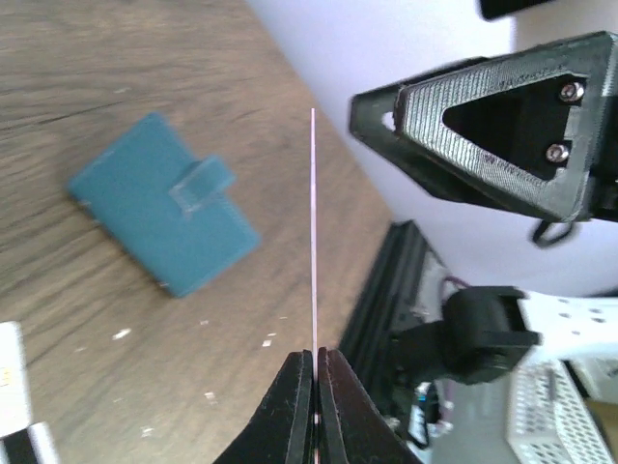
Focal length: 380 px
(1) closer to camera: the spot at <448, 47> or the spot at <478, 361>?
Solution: The spot at <478, 361>, it seems.
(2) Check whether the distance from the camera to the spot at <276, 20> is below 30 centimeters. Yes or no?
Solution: no
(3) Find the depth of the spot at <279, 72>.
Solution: Estimated at 55.6 centimeters.
